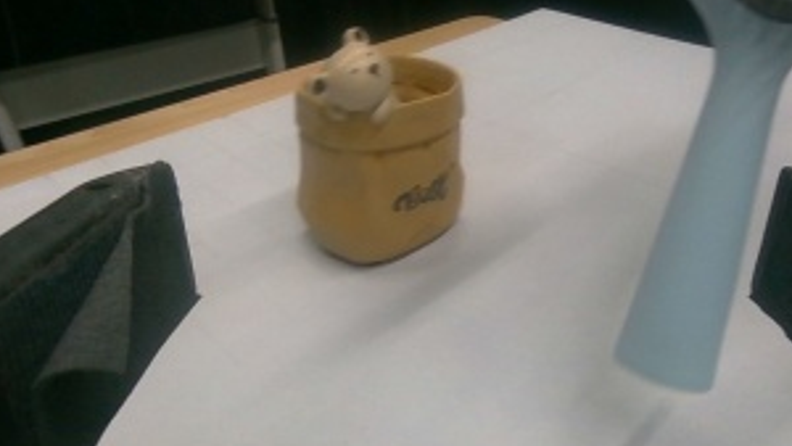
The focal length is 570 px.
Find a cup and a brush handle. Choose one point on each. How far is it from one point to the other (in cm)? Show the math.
Cup: at (378, 162), depth ≈ 24.5 cm
Brush handle: at (708, 199), depth ≈ 17.0 cm
Offset in the image plane ≈ 10.9 cm
Depth offset = 24.5 − 17.0 = 7.5 cm
Straight-line distance = √(offset in the image plane² + depth offset²) = √(10.9² + 7.5²) = 13.2 cm
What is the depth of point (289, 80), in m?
0.50
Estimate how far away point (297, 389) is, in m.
0.21
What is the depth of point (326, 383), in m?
0.21
